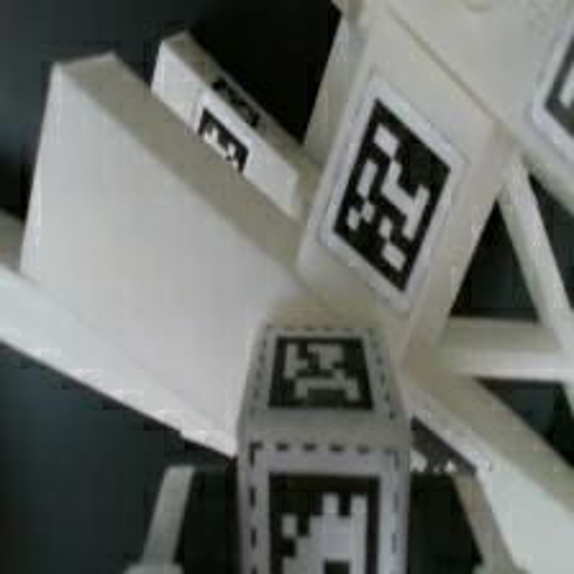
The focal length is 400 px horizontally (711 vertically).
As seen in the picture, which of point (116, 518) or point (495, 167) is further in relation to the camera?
point (116, 518)

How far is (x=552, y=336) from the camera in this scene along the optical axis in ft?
0.379

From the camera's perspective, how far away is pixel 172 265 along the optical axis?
0.098m

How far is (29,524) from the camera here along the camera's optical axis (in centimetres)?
23.7

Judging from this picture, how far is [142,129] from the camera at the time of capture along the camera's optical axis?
0.317 feet

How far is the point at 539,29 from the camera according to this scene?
0.287 feet

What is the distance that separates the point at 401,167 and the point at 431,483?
41 mm

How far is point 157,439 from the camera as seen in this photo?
223mm

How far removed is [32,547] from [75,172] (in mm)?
207

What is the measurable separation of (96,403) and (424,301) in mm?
184

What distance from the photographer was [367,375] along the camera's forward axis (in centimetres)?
7.7

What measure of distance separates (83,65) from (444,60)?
3.31 inches

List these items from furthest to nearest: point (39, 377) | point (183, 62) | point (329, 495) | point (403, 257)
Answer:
point (39, 377)
point (183, 62)
point (403, 257)
point (329, 495)

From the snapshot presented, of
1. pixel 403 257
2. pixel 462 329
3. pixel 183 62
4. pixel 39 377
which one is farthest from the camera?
pixel 39 377

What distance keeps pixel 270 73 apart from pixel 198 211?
0.101 meters

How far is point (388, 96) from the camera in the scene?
9.1 centimetres

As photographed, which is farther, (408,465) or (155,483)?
(155,483)

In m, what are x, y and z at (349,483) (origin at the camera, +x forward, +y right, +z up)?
(0.068, 0.010, -0.019)

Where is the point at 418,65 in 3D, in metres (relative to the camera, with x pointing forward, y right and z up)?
(0.090, 0.028, 0.027)

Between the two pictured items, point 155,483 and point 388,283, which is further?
point 155,483

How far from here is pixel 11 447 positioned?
22.7cm

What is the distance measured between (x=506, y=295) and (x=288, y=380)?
0.546ft

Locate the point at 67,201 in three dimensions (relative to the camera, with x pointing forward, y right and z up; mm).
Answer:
(95, -52, 11)
